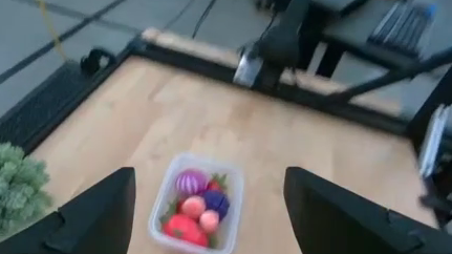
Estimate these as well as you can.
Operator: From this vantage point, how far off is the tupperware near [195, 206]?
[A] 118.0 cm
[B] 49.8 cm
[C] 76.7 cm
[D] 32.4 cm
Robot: [B]
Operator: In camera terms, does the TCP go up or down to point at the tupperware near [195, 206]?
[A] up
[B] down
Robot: [B]
